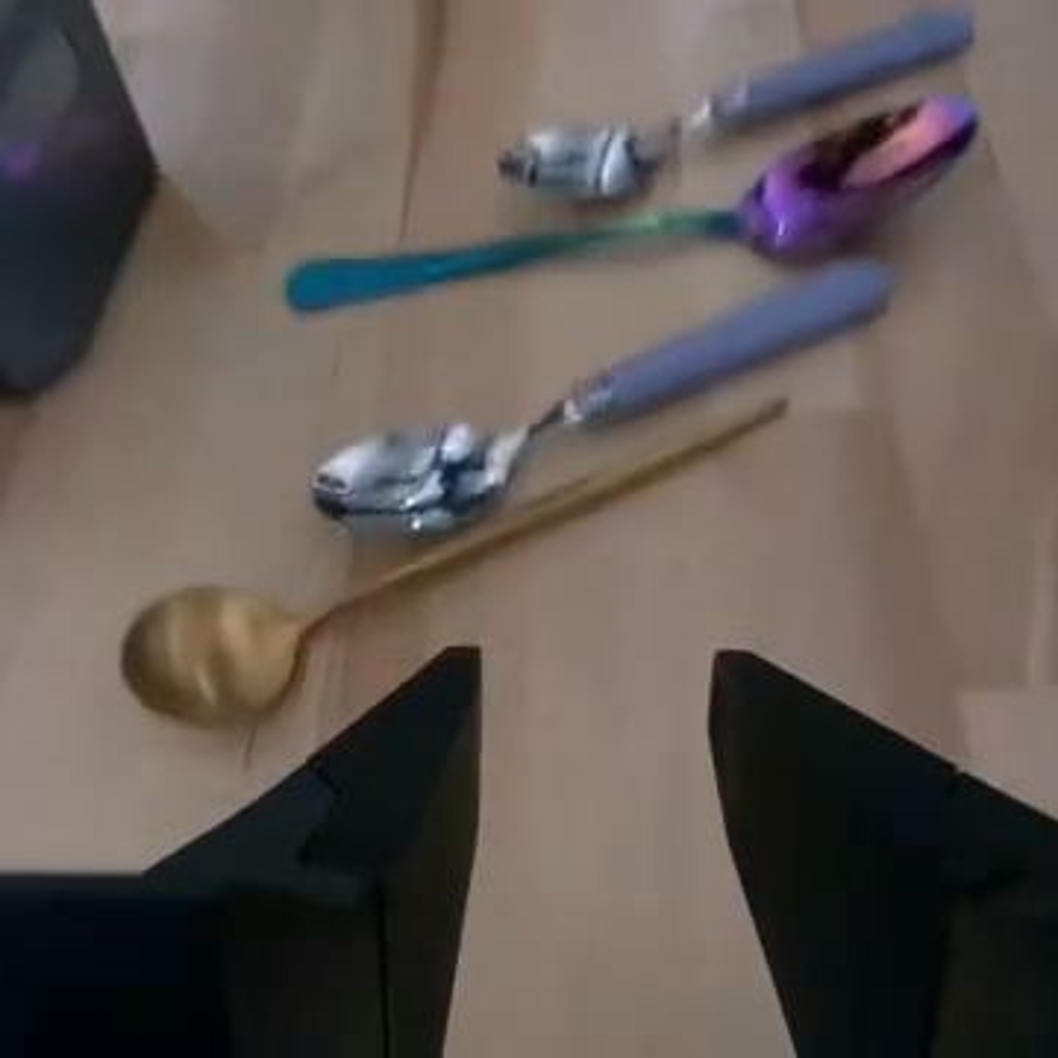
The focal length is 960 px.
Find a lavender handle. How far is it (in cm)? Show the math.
Position in the image: (827, 304)
Edge pixels: (596, 402), (889, 274)
Apparent size = √((889 − 596)² + (402 − 274)²) = 320 px
Physical size ≈ 8.7 cm
Depth = focal length × physical size ÷ apparent size = 960 × 8.7 ÷ 320 = 26.1 cm
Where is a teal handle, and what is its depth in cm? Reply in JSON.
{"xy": [330, 280], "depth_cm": 29.8}
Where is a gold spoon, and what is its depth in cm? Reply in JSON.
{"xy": [213, 642], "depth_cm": 22.0}
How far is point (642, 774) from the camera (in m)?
0.202
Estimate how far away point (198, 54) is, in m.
0.383
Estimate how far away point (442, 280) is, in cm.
29.0
